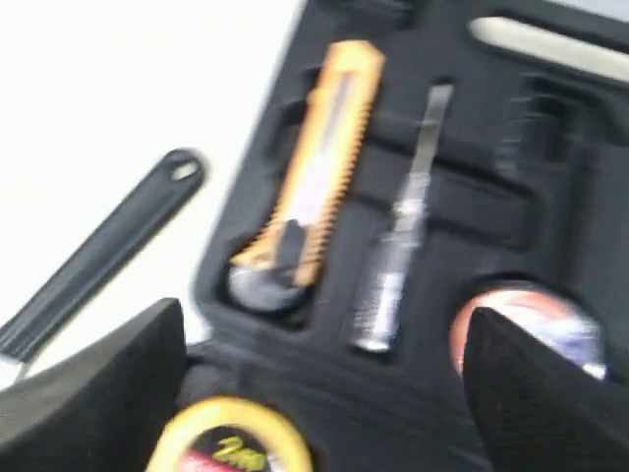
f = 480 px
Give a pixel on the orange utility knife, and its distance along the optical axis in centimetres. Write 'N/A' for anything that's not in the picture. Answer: [314, 167], 23.3 centimeters
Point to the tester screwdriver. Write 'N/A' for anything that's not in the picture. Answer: [398, 236]
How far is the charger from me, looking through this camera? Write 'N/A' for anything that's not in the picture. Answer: N/A
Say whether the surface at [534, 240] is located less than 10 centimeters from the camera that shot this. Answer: No
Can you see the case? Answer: Yes
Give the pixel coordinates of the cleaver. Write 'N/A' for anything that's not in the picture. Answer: N/A
